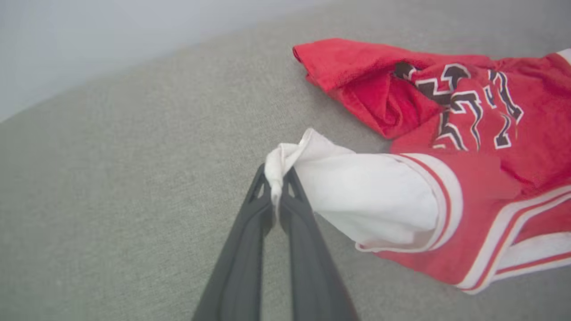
Query: More than 0.1 m between the camera and pixel (523, 79)? True or false?
Result: True.
Query: Quick one: depth of pixel (401, 228)?
Result: 0.122 m.
Query: what's the real distance pixel (160, 142) to pixel (401, 228)
Result: 0.242 m.
Query: What is the depth value of pixel (65, 185)?
Result: 0.230 m.
